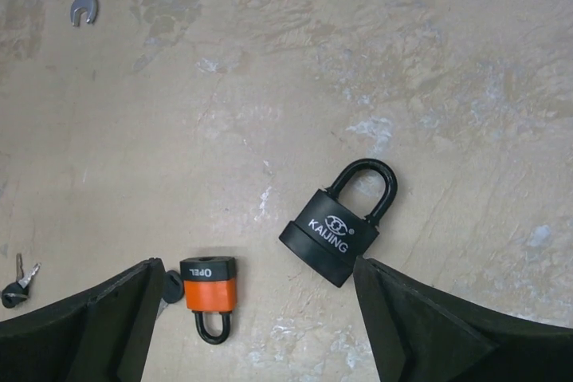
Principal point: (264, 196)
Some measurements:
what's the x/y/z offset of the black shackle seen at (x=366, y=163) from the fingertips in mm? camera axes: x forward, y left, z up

[97, -74, 49]

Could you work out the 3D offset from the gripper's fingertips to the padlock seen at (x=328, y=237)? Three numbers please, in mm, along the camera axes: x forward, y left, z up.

[90, -46, -2]

